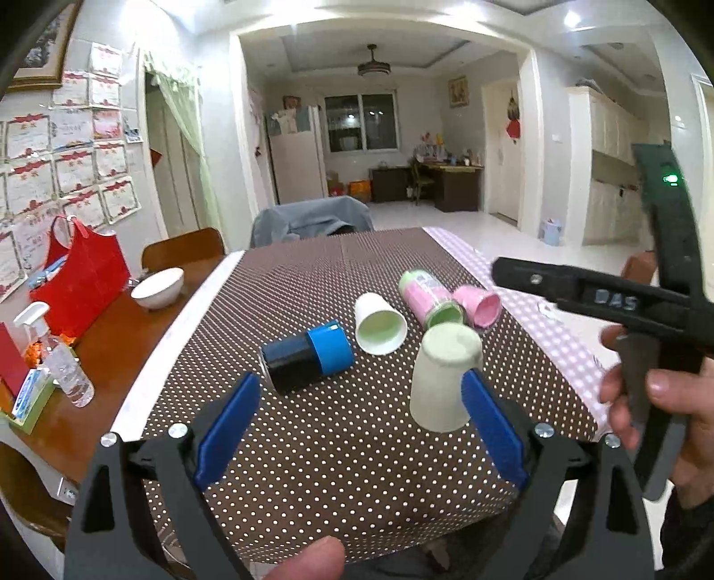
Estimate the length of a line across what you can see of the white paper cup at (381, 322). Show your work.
Actual size ~ 7.3 cm
Edges: (355, 324), (406, 322)
Size in pixels = sqrt((406 - 355)**2 + (324 - 322)**2) = 51 px
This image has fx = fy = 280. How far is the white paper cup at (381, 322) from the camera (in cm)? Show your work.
Depth = focal length * actual size / size in pixels = 280 * 7.3 / 51 = 40.1 cm
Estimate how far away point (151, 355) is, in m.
0.42
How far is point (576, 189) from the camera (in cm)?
239.7
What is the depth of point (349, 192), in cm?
489.6
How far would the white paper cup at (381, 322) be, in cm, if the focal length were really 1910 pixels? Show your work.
Depth = focal length * actual size / size in pixels = 1910 * 7.3 / 51 = 273.4 cm
